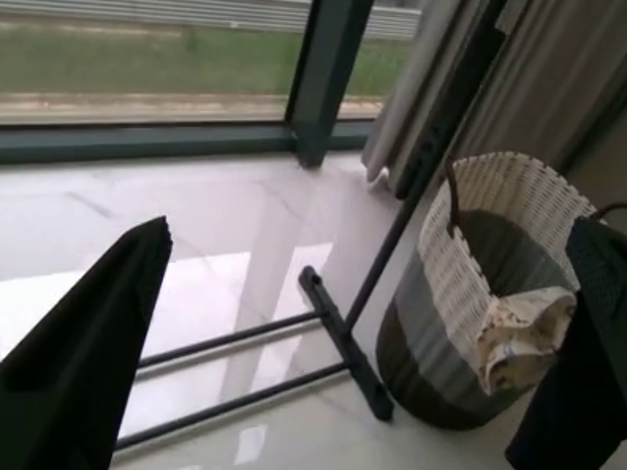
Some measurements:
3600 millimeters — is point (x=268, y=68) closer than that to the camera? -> yes
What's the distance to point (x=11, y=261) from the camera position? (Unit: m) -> Maybe 1.201 meters.
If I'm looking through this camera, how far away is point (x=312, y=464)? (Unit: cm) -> Roughly 97.1 centimeters from the viewpoint.
